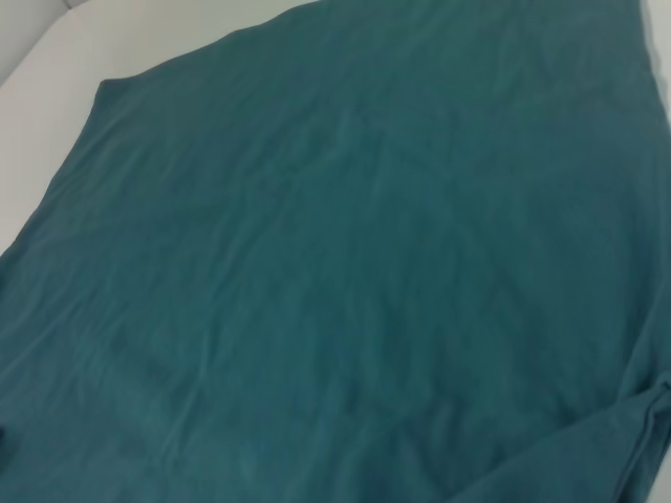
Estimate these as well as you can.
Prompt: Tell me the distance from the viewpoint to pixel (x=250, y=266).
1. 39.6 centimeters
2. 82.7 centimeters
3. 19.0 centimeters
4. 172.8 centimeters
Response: 1.

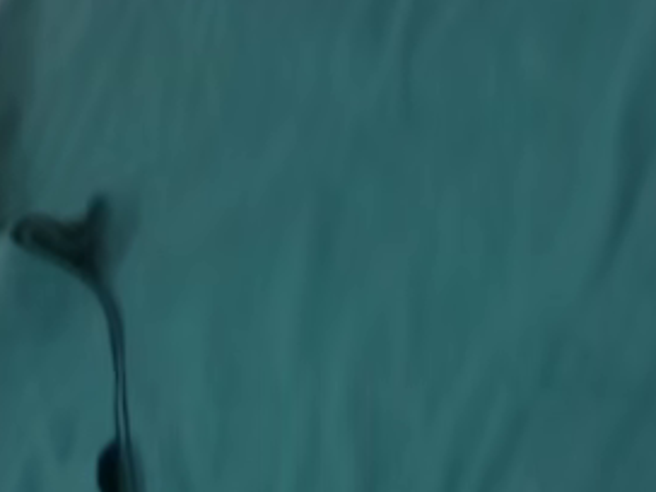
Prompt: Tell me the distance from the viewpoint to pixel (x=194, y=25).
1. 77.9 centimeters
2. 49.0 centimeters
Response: 2.

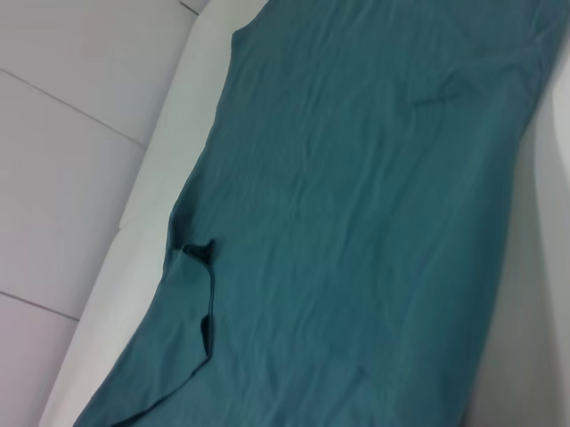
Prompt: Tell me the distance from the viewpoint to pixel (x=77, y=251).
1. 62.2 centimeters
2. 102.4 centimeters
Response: 2.

